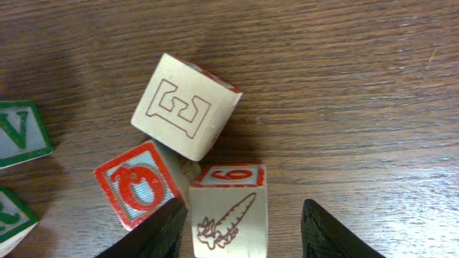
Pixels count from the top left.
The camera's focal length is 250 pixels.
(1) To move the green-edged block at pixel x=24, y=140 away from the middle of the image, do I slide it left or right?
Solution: left
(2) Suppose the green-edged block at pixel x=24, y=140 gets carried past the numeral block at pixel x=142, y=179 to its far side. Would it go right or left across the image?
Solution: right
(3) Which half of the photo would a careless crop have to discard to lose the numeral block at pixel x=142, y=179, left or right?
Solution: left
